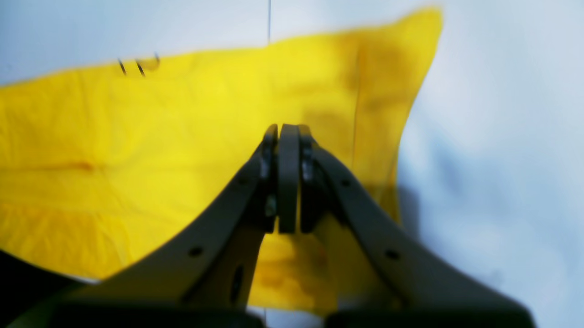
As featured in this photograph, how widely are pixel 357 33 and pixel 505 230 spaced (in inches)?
6.01

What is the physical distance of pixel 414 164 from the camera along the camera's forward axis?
161 mm

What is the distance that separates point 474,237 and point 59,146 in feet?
1.181

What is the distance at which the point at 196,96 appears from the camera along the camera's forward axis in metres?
0.194

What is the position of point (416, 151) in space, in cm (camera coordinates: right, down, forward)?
(7.9, -0.8, 15.9)

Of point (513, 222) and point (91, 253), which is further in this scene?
point (91, 253)

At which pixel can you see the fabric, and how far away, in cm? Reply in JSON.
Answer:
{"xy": [159, 136], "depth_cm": 20.7}

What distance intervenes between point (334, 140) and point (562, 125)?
0.127m

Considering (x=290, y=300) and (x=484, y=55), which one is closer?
(x=484, y=55)

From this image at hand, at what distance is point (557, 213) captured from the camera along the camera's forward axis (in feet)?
0.469

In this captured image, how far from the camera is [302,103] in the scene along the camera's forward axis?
17.4 cm

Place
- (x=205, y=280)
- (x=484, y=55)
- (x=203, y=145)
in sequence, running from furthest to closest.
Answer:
(x=203, y=145), (x=484, y=55), (x=205, y=280)

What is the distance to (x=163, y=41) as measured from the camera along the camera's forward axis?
0.645ft

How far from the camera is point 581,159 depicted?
0.449 feet

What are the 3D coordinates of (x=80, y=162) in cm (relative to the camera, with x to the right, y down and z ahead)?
(-20.3, -0.2, 23.8)

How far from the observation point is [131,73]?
8.16 inches

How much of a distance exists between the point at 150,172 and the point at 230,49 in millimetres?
124

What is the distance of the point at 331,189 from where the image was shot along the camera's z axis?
0.269 ft
